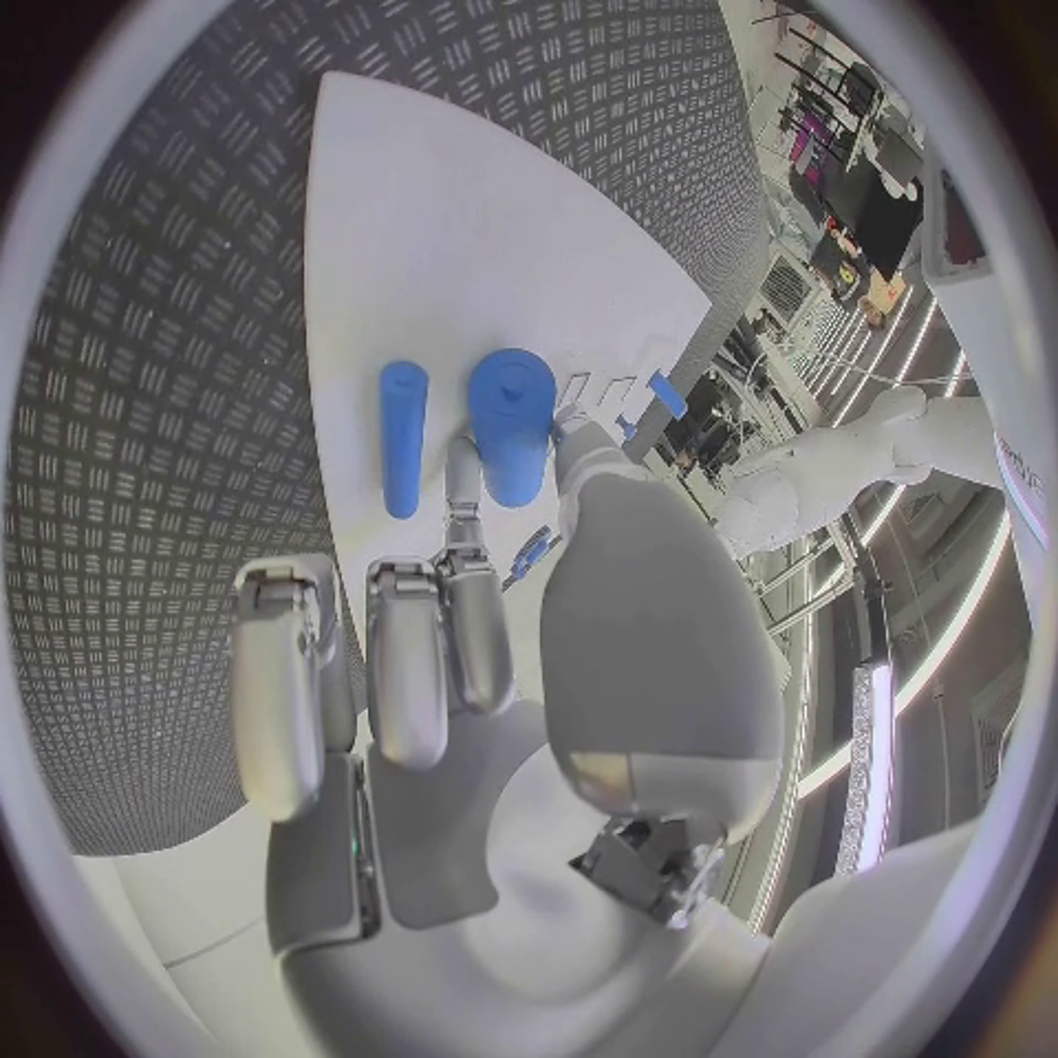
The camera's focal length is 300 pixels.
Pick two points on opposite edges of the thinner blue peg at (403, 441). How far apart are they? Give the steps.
Real size: about 4.8 cm
Edges: (403, 362), (403, 519)
Apparent size = 519 - 362 = 157 px
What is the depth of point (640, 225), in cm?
11.0
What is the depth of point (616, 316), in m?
0.148
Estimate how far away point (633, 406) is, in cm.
28.8
